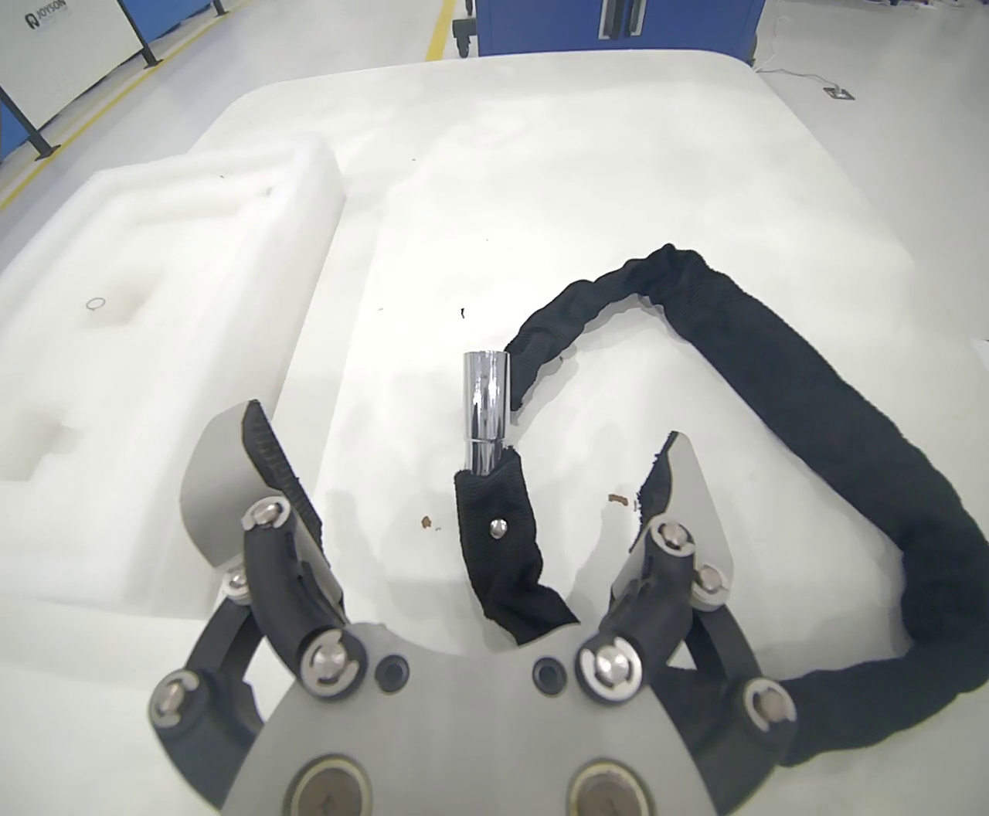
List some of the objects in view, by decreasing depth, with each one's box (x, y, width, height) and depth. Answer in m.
1. blue metal cabinet: [476, 0, 288, 60], 0.726 m
2. white foam tray: [0, 137, 344, 479], 0.202 m

